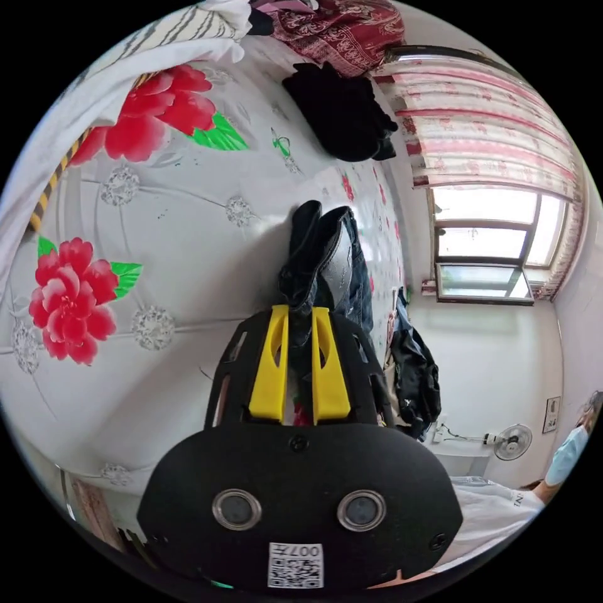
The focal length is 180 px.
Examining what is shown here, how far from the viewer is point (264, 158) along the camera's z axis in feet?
0.663

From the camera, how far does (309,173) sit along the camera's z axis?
299 mm

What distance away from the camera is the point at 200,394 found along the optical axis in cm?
15.3

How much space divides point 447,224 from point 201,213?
275.3 cm

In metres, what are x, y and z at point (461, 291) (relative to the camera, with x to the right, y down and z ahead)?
(2.423, -0.246, 2.036)

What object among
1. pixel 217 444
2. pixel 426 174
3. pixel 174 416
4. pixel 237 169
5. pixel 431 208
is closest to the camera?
pixel 217 444

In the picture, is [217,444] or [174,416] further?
[174,416]

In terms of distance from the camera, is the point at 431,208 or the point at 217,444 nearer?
the point at 217,444

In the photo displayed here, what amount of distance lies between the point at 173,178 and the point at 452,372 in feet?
8.955

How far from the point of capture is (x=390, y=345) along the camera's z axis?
1.044 m

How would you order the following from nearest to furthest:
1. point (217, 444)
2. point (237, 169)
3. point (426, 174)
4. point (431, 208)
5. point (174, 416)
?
point (217, 444) < point (174, 416) < point (237, 169) < point (426, 174) < point (431, 208)

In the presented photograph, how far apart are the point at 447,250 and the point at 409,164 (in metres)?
1.472

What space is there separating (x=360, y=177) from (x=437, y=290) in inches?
92.24

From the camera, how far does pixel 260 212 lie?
21.0cm

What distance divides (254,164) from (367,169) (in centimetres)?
86.1

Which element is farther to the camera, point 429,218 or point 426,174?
point 429,218

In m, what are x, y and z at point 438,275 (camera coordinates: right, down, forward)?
(2.026, -0.478, 2.174)

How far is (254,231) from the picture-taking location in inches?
8.07

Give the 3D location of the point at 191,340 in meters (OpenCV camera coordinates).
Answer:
(-0.108, 0.032, 0.149)

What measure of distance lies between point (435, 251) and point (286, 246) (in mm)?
2748

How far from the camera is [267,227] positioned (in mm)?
222

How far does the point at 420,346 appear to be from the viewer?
1.098 m

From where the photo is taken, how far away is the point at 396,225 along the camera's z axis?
59.47 inches
